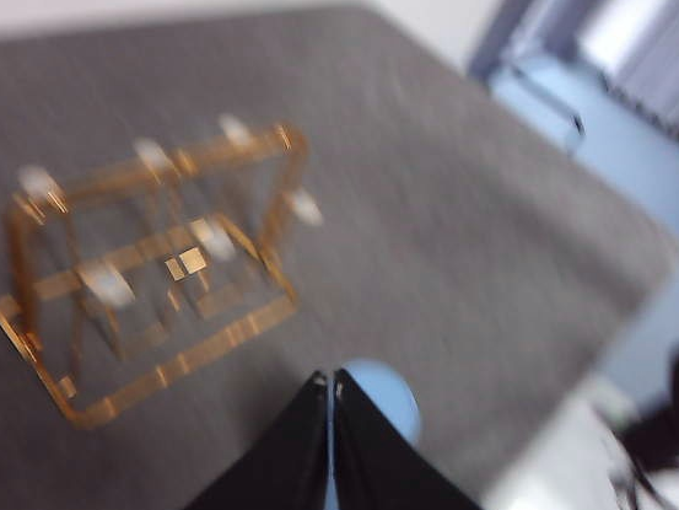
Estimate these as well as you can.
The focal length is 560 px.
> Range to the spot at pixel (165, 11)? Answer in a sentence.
I'd estimate 33 inches.
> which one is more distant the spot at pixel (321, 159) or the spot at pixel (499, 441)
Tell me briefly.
the spot at pixel (321, 159)
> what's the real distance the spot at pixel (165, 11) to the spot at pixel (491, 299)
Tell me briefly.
About 25 inches apart.
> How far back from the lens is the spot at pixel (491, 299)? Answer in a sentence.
That's 26 inches.
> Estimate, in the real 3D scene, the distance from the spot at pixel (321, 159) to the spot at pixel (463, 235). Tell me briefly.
~8 inches
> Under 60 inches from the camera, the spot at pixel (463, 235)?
Yes
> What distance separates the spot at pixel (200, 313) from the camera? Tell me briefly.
Approximately 20 inches.
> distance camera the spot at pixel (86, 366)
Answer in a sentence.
It's 18 inches away.
